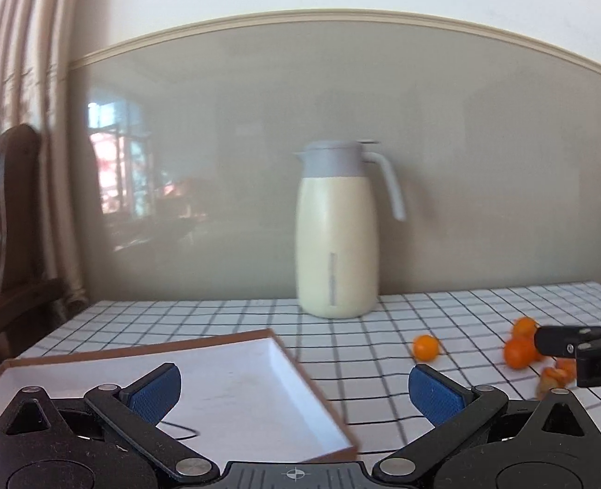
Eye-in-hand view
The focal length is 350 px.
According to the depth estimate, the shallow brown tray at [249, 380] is 13.9 in from the camera.
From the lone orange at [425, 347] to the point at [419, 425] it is 4.7 in.
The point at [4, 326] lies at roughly 16.1 in from the camera.
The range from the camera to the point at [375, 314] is 21.3 in.
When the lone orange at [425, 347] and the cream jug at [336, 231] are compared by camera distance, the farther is the cream jug.
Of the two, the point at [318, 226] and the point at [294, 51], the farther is the point at [294, 51].
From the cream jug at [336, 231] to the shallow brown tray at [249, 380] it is 9.8 in.
